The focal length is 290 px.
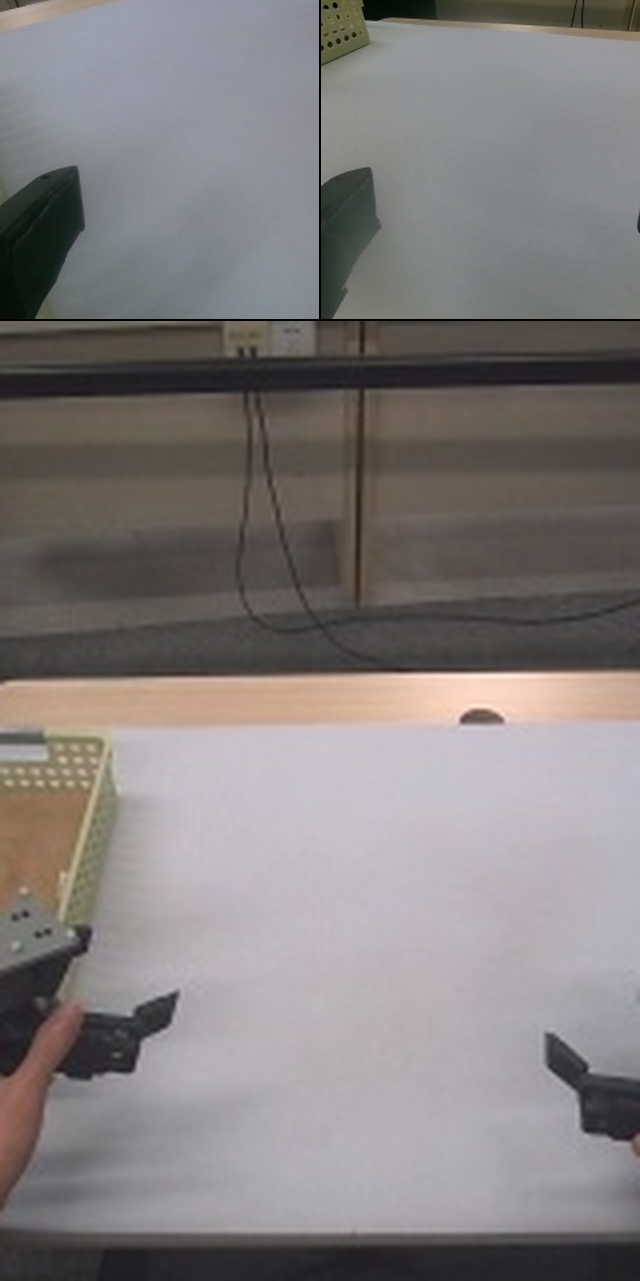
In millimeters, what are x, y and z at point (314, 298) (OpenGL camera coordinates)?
(89, -80, -157)

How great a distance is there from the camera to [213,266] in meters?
0.171

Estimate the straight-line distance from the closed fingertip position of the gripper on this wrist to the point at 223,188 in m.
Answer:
0.098

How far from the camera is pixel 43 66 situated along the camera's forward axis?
0.302 metres

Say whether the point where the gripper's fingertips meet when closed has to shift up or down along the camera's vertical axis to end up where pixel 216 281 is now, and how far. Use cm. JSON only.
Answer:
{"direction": "down", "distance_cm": 6.4}

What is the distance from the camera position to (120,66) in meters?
0.300

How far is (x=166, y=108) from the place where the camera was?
26.0 cm

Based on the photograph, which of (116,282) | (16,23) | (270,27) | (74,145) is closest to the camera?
(116,282)

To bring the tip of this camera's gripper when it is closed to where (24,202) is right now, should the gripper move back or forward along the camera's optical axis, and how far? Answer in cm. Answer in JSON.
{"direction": "back", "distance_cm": 3.8}

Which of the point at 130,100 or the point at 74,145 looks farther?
the point at 130,100

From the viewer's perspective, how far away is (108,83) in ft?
0.930

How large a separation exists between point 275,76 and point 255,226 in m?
0.175

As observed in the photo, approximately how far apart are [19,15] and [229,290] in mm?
438

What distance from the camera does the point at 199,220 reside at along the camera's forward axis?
0.191m

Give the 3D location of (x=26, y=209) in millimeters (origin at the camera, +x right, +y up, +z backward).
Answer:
(-32, -12, -71)

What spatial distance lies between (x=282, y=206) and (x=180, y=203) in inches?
2.81

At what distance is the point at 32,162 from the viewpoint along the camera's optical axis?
0.225 meters

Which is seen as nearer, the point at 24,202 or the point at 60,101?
the point at 24,202

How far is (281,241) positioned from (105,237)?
4.42 inches

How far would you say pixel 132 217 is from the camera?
193 millimetres

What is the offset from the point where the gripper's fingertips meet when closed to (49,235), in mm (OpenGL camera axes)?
(-47, -12, 35)

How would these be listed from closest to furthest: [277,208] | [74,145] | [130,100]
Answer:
[277,208] → [74,145] → [130,100]

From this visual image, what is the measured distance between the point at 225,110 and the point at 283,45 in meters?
0.142

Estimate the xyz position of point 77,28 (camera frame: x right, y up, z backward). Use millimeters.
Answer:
(-96, 155, -348)

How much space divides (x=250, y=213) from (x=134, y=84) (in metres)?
0.165

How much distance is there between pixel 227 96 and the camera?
26.9cm

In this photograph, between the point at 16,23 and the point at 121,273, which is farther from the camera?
the point at 16,23
